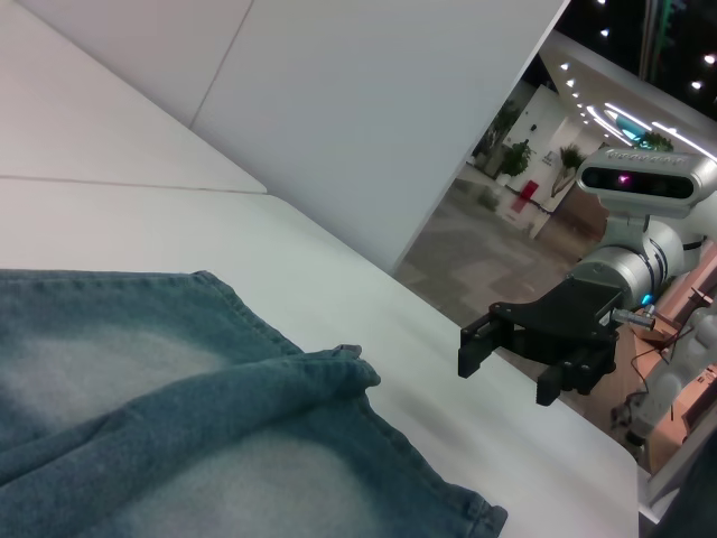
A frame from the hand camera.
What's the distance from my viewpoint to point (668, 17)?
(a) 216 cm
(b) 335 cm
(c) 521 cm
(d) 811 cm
c

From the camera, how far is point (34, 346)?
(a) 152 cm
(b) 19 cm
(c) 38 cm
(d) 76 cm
c

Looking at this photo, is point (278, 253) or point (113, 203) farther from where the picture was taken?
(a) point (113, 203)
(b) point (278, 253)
b

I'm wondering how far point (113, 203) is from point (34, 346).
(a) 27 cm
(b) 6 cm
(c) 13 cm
a

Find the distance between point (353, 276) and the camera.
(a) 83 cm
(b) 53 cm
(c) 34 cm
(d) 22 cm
a

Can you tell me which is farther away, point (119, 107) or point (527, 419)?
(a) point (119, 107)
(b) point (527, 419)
a

